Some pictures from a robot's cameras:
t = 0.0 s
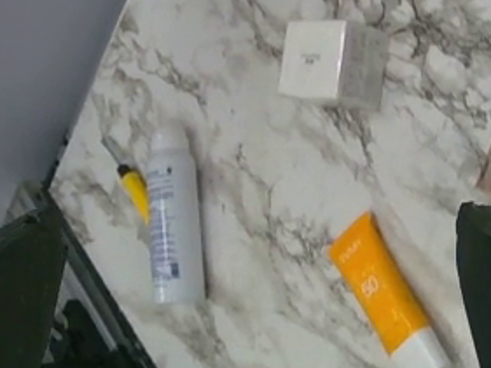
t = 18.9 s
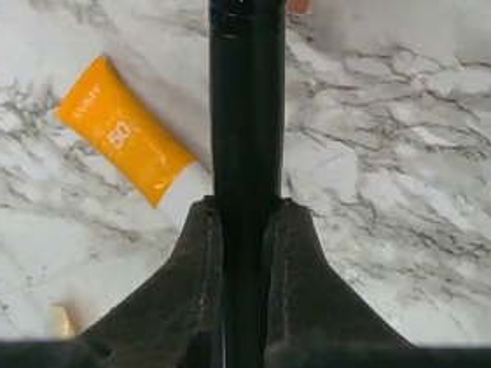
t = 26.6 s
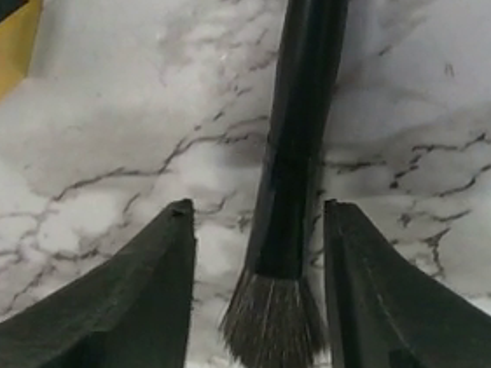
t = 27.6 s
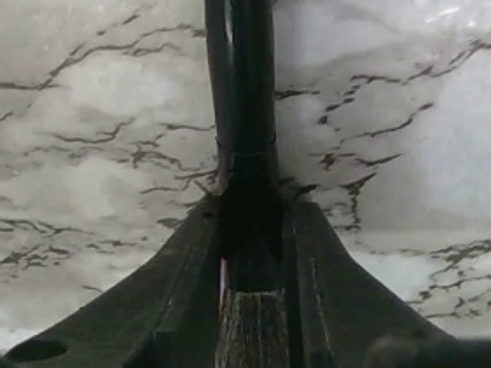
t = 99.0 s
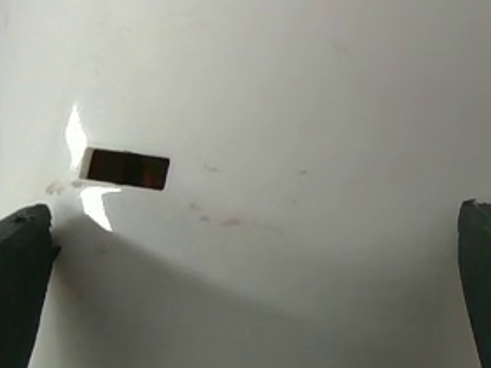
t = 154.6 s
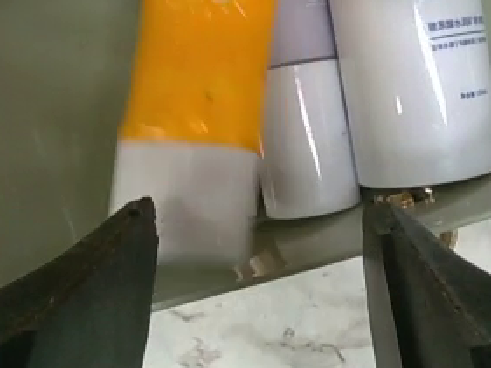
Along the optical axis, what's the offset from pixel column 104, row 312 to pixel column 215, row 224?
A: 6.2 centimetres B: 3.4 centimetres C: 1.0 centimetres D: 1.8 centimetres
A

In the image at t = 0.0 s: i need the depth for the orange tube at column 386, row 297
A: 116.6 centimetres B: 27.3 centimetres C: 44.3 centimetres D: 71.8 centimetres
C

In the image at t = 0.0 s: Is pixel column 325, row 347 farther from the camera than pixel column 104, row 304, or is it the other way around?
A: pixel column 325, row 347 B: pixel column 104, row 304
B

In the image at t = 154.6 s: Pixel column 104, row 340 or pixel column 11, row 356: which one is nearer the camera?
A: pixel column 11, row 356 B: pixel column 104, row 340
A

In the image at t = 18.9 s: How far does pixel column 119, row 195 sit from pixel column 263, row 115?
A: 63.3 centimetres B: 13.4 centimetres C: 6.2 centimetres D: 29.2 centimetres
D

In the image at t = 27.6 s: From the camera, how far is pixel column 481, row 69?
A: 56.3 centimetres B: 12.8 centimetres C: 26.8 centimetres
B

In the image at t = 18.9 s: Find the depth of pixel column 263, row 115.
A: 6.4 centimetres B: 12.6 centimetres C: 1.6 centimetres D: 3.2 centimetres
B

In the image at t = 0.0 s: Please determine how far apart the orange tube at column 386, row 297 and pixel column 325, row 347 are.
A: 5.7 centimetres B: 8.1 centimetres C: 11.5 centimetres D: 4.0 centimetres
B

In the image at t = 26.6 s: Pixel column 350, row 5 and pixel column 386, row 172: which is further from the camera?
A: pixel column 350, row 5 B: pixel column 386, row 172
B

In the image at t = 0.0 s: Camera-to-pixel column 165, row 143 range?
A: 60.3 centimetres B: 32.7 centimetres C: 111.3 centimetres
A

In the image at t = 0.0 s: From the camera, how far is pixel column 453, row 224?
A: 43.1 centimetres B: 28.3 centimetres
A

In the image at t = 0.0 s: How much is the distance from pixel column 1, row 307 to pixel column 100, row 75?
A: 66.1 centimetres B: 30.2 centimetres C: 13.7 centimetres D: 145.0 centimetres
A

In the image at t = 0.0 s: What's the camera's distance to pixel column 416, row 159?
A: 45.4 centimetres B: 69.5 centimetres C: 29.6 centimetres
A

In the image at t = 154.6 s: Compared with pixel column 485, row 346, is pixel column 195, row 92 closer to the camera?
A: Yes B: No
B

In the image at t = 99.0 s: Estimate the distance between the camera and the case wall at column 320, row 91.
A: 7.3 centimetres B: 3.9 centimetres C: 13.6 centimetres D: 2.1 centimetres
C

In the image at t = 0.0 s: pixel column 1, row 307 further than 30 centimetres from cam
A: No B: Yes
A

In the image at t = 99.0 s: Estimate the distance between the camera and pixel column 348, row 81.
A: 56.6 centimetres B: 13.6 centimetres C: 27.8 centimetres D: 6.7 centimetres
B

